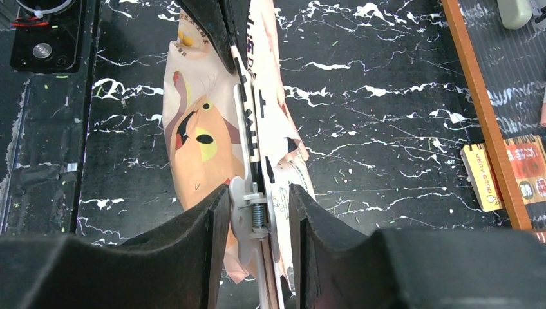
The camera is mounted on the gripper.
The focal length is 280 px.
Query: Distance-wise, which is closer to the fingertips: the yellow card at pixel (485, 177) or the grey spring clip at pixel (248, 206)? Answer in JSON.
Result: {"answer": "grey spring clip"}
